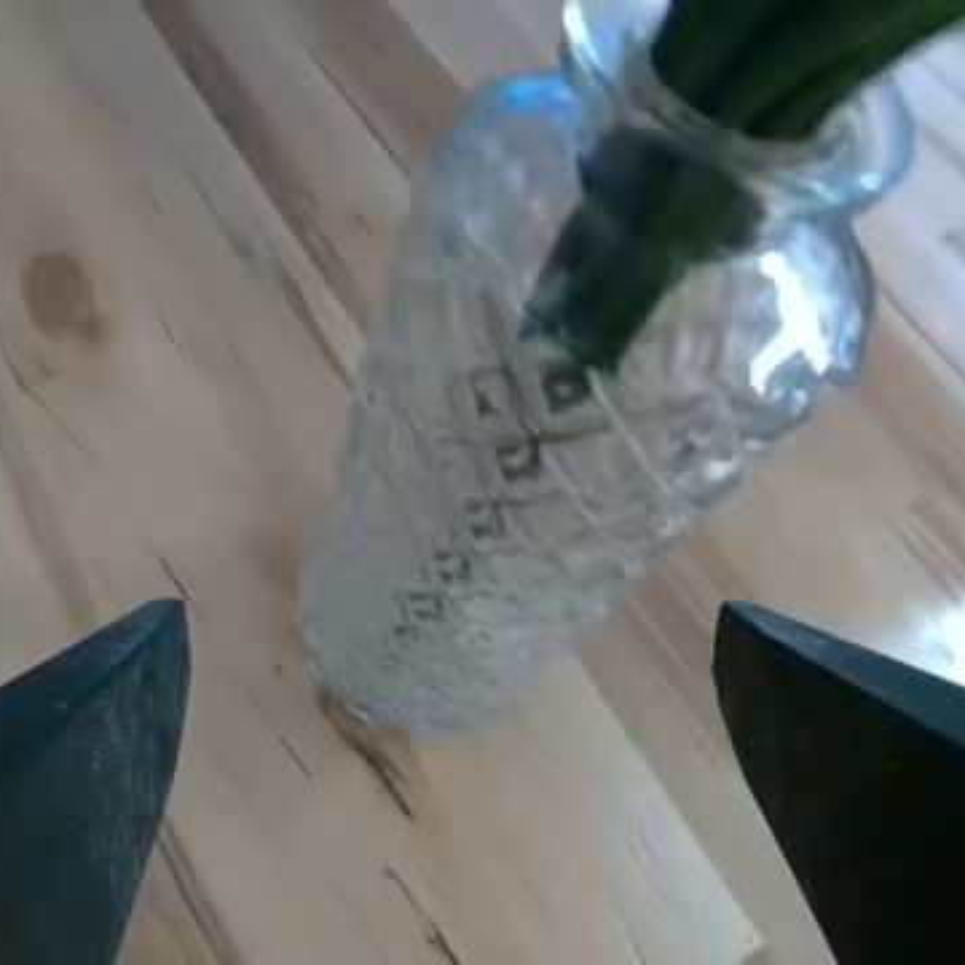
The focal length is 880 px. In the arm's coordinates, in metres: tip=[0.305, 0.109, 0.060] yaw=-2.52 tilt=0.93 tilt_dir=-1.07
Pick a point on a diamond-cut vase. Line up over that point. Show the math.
Diamond-cut vase: at (585, 403)
Spot straight below the gripper: (360, 776)
Offset right in the image ≈ 0.008 m
Offset up in the image ≈ 0.015 m
Image right, in the arm's axes = (cos(yaw), sin(yaw)) = (cos(-2.52), sin(-2.52)) = (-0.813, -0.582)
Image up, in the arm's axes = (-sin(yaw), cos(yaw)) = (0.582, -0.813)
Move = offset right × image right + offset up × image up = 0.008 × (-0.813, -0.582) + 0.015 × (0.582, -0.813) = (0.002, -0.017) m
Goal = tip + move = (0.305, 0.109) + (0.002, -0.017) = (0.307, 0.092) m
Distance to move = √(0.002² + (-0.017)²) = 0.017 m
Lined up before moving (within 0.02 m)? 0.017 < 0.02, so yes
